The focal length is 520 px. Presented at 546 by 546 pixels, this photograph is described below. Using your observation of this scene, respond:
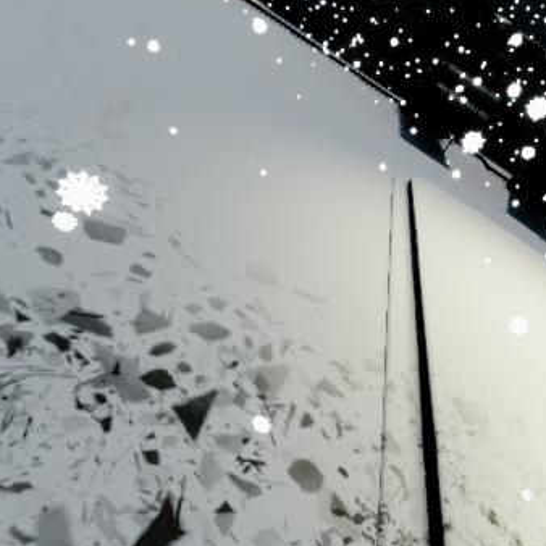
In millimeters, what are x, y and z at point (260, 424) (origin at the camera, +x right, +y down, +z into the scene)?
(-55, 980, 3497)

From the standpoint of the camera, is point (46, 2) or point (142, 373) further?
point (46, 2)

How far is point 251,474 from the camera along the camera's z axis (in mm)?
3610

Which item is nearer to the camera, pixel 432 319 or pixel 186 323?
pixel 186 323

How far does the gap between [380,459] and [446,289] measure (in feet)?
12.7

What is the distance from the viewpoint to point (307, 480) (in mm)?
3783

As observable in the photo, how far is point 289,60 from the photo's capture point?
19.1 meters

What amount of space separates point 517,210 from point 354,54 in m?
14.5

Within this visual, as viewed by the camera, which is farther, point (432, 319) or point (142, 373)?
point (432, 319)

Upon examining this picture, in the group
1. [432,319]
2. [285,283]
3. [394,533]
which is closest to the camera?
[394,533]

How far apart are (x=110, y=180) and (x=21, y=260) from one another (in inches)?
70.6

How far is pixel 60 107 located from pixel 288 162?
4.02 meters

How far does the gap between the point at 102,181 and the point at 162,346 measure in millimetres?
2292

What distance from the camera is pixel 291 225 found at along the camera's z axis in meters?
7.19

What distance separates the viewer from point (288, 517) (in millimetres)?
3463

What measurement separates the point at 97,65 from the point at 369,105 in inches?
586

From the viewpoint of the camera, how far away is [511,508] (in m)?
4.20

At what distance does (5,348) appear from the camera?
346cm

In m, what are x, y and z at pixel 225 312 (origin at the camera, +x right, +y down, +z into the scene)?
(-0.40, 0.35, 4.85)

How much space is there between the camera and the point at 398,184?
12100mm

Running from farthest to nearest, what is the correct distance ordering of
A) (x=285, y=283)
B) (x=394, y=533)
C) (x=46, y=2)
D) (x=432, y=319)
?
(x=46, y=2), (x=432, y=319), (x=285, y=283), (x=394, y=533)

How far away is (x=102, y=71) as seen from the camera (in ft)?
26.6

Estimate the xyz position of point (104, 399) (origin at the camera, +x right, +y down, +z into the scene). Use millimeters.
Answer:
(-1043, 792, 3505)
